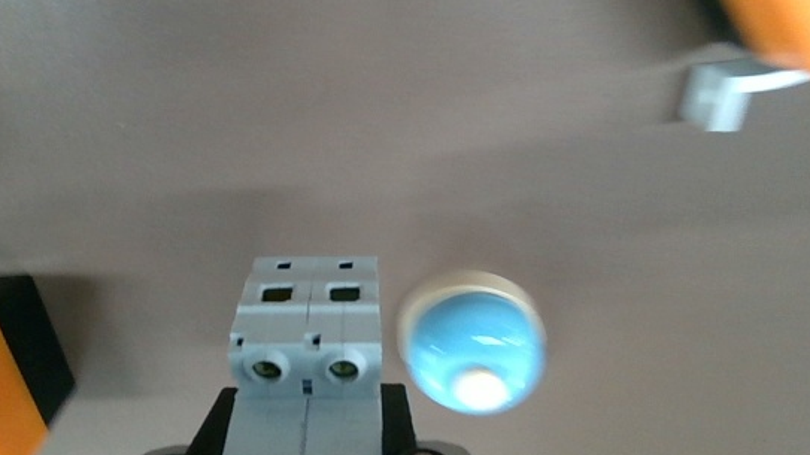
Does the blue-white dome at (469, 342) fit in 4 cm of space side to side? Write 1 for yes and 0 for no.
0

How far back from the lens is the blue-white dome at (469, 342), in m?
0.242

